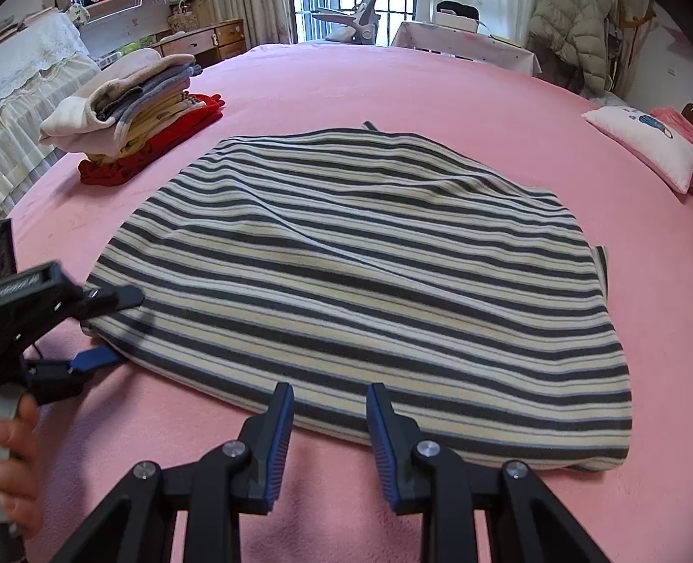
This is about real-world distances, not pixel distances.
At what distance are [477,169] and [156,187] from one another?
370 millimetres

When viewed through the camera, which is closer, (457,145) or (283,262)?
(283,262)

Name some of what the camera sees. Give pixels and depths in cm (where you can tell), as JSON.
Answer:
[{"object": "grey-and-cream striped garment", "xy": [353, 279], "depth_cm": 18.8}, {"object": "padded jacket", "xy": [570, 28]}, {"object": "white pillow", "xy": [644, 141]}, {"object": "pink bed cover", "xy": [427, 87], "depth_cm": 52.5}]

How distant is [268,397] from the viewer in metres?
0.147

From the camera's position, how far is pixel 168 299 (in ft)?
0.592

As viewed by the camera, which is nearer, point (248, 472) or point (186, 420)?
point (248, 472)

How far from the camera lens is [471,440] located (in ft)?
0.410

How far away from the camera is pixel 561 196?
0.306 metres

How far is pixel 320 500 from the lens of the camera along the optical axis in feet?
0.404

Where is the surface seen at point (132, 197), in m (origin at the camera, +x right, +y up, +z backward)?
(-0.262, 0.112, -0.297)

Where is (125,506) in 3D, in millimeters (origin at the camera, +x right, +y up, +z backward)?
(-53, -53, -42)

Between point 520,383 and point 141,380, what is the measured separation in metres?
0.240

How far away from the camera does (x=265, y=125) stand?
388mm

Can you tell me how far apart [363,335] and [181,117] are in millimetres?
465

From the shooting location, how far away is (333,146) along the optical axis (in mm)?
305

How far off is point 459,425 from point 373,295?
9.3cm

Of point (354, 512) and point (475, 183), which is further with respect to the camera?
point (475, 183)

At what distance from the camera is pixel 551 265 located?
216mm
